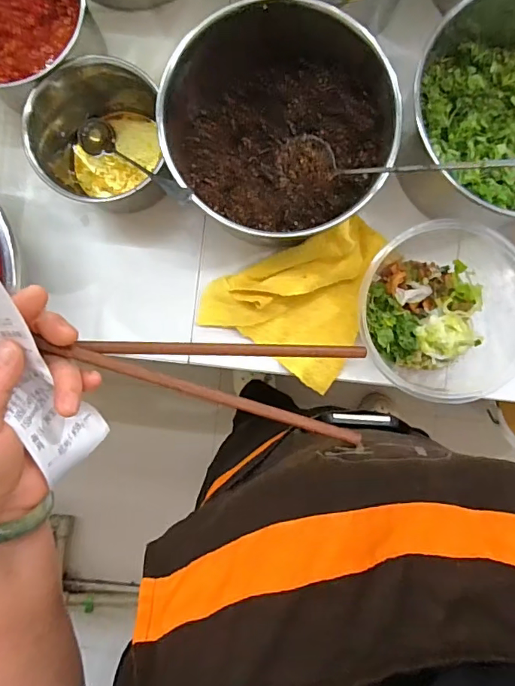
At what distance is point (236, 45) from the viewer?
0.50 meters

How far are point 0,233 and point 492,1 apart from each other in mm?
599

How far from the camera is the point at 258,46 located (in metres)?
0.50

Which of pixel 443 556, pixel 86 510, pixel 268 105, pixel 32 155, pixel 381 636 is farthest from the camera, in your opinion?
pixel 86 510

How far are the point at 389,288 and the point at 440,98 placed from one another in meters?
0.21

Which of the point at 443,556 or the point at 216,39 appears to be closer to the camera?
the point at 443,556

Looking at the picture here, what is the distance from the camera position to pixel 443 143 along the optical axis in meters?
0.48

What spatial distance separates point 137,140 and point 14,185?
0.15 meters

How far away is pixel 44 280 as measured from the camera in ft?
1.80

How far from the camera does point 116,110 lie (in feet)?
1.78

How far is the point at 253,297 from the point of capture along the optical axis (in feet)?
1.65

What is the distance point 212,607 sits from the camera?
218mm

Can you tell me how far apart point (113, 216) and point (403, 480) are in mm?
439

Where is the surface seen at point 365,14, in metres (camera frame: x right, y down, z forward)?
(0.119, -0.361, 0.502)

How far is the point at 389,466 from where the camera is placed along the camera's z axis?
0.28 metres

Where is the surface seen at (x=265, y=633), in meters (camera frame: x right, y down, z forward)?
(0.003, 0.119, 0.202)

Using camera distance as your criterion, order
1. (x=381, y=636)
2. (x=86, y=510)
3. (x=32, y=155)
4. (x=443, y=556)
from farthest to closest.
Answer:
(x=86, y=510), (x=32, y=155), (x=443, y=556), (x=381, y=636)

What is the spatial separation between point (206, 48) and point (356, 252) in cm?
27.2

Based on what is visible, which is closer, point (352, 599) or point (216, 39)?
point (352, 599)

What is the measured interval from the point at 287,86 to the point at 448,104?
0.18 metres

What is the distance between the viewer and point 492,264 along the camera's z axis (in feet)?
1.75

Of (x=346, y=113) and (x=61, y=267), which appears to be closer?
(x=346, y=113)

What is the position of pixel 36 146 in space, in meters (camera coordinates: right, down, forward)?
(-0.217, -0.193, 0.466)
